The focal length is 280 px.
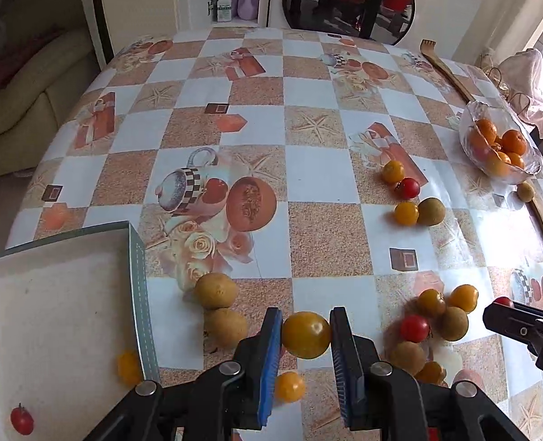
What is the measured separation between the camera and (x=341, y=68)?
35.1 centimetres

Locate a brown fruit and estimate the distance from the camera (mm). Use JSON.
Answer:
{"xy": [432, 212], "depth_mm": 210}

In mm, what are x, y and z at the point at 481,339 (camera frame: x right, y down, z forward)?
(177, 100, 171)

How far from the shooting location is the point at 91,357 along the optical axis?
0.156 meters

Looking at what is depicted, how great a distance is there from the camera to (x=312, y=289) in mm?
195

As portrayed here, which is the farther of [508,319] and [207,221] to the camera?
[207,221]

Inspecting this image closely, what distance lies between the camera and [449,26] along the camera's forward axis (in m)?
0.733

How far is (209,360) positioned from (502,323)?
194 millimetres

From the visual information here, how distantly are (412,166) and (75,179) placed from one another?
0.353 meters

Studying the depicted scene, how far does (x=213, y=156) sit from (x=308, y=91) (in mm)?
152

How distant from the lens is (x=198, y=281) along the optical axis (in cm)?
17.6

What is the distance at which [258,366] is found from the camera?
74 mm

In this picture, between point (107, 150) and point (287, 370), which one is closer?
point (287, 370)

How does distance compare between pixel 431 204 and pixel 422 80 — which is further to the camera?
pixel 422 80

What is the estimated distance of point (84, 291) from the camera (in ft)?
0.594

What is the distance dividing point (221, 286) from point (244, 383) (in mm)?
102

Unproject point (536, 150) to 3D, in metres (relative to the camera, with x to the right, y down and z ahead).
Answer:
(0.440, -0.136, 0.298)

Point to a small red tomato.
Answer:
[22, 420]

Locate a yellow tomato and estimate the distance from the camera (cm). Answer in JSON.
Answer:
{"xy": [306, 334], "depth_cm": 10.6}

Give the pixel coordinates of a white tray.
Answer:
[56, 333]

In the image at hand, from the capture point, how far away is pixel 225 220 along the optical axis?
22.2cm
